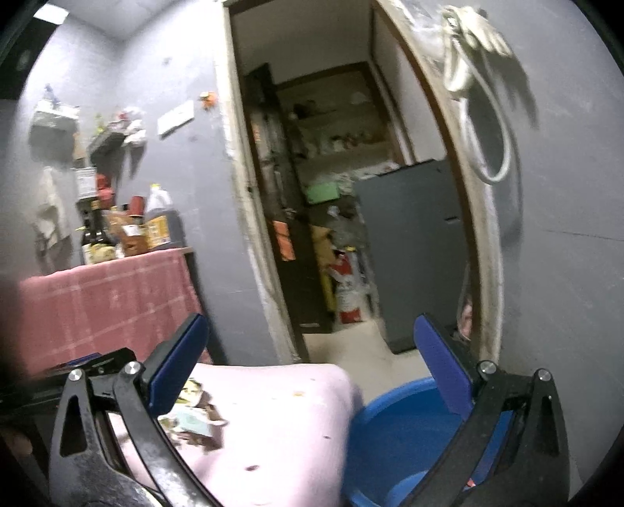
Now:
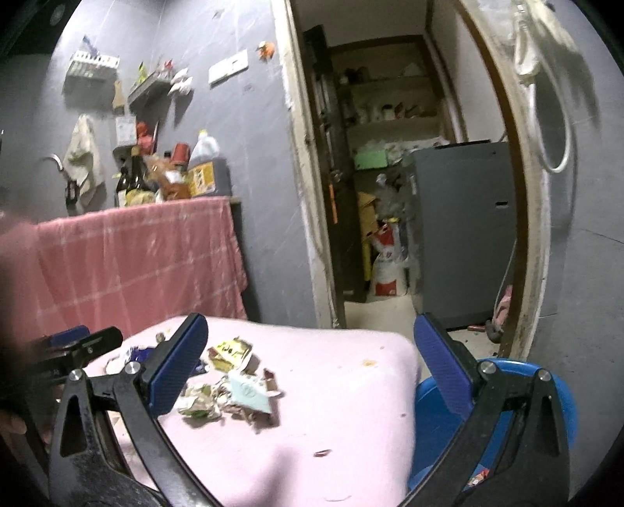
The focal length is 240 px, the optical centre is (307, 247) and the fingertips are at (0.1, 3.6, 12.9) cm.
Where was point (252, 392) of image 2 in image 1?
[195, 420]
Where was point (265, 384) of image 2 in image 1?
[207, 414]
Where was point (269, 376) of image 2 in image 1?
[210, 408]
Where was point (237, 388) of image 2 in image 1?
[184, 418]
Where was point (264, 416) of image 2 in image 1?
[208, 440]
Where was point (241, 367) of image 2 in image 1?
[195, 403]
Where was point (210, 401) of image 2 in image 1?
[168, 429]
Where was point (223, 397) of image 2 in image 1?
[178, 427]
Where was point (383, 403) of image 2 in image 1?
[309, 428]
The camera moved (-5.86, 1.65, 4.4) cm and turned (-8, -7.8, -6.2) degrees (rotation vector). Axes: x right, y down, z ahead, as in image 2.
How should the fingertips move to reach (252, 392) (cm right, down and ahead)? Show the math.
In image 1: (195, 420)
Lens distortion: too large to triangulate
Depth by eye: about 17.1 cm
Right of the camera: about -4.6 cm
Down from the camera: about 12.2 cm
Offset = (right, down, depth) - fingertips = (-4.6, 12.2, 17.1) - (0.1, 3.6, 12.9) = (-4.7, 8.6, 4.2) cm
Would the fingertips close on that exact spot? no
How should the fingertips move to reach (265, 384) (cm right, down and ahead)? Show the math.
In image 1: (207, 414)
Lens distortion: too large to triangulate
Depth by eye: about 18.7 cm
Right of the camera: about -3.7 cm
Down from the camera: about 12.3 cm
Offset = (right, down, depth) - fingertips = (-3.7, 12.3, 18.7) - (0.1, 3.6, 12.9) = (-3.8, 8.7, 5.8) cm
Would the fingertips close on that exact spot? no
